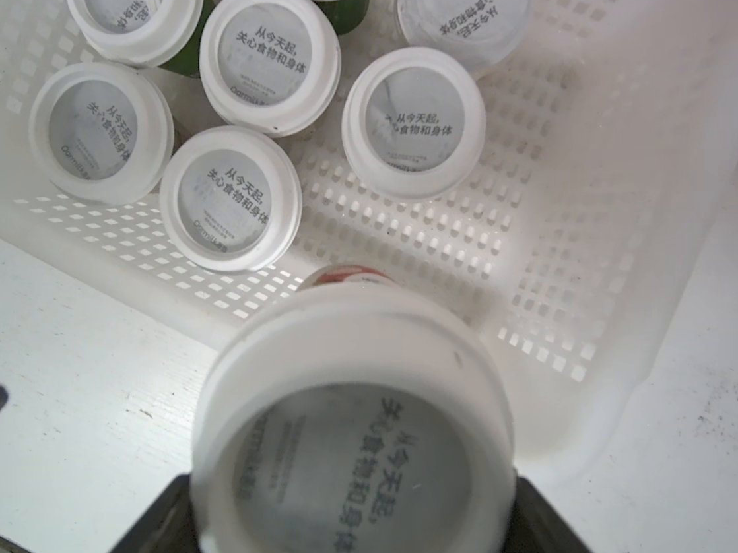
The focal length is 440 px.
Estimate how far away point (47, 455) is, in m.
0.31
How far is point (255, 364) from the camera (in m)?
0.08
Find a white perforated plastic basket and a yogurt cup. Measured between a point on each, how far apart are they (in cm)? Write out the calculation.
White perforated plastic basket: at (556, 251), depth ≈ 25.6 cm
Yogurt cup: at (269, 41), depth ≈ 23.2 cm
Difference across the image ≈ 19.1 cm
Depth difference = 25.6 - 23.2 = 2.4 cm
Straight-line distance = √(difference across the image² + depth difference²) = √(19.1² + 2.4²) = 19.3 cm
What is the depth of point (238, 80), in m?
0.23
